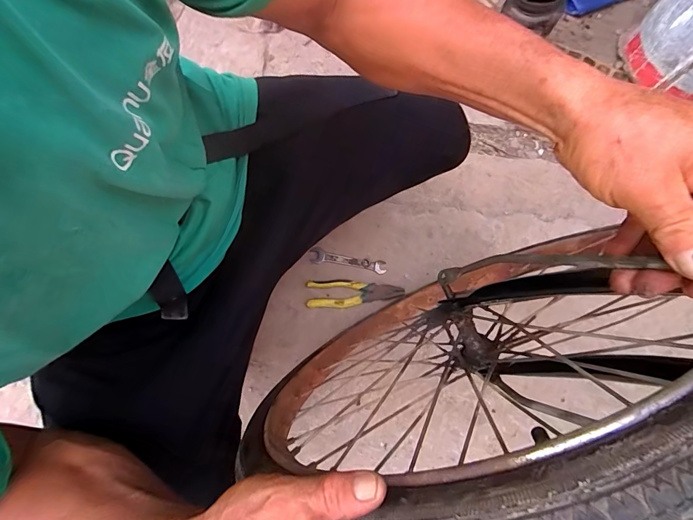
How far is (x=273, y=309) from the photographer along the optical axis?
76.3cm

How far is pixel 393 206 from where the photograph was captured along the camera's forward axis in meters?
0.817

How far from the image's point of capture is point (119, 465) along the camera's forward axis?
0.314 meters

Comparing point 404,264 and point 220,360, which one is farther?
point 404,264

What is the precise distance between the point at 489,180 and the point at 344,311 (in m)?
0.448

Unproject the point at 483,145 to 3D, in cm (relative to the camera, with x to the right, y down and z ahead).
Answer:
(33.3, -27.8, 89.8)

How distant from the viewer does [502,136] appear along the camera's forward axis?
90.0 cm

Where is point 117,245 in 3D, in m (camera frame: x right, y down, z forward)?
(-0.180, -0.012, 0.291)

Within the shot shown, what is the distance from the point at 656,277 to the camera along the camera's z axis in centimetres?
22.0

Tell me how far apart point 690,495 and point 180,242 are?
0.424 m

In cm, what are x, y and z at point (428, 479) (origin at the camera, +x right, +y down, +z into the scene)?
(4.9, 13.2, 22.1)

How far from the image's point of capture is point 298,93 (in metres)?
0.497

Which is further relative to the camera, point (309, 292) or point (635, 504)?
point (309, 292)

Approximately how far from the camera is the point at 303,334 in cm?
75.2

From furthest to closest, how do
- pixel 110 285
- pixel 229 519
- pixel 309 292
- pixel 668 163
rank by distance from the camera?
pixel 309 292 → pixel 110 285 → pixel 229 519 → pixel 668 163

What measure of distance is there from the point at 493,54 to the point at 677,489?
0.836ft

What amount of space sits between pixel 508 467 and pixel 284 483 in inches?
5.06

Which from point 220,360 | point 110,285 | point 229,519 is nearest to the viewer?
point 229,519

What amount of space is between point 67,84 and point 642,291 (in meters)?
0.335

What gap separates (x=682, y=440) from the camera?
0.168 m

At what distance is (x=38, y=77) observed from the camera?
0.537ft

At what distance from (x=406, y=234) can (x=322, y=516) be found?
25.10 inches

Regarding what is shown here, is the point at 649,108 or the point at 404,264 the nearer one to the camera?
the point at 649,108
